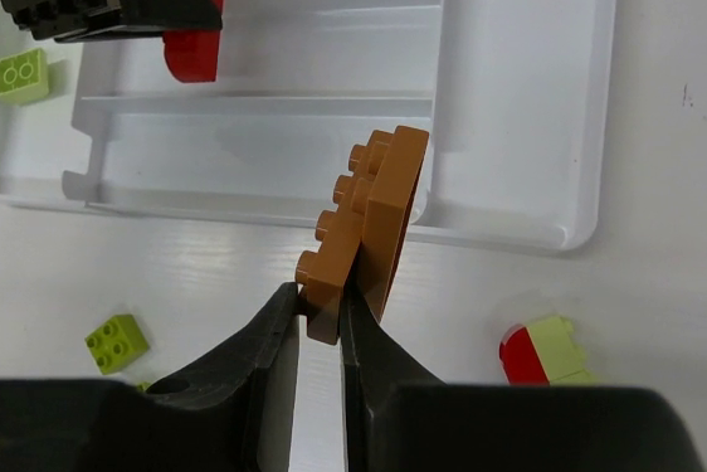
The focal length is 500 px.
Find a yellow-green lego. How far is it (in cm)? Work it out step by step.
Position in the image: (117, 342)
Opposite edges: (106, 324), (128, 365)
Size in pixels = sqrt((128 - 106)^2 + (365 - 324)^2) = 47 px
Actual size: about 3.4 cm
Depth = focal length * actual size / size in pixels = 500 * 3.4 / 47 = 36.2 cm
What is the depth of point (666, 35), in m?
0.302
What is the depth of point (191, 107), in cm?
37.2
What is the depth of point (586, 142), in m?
0.304
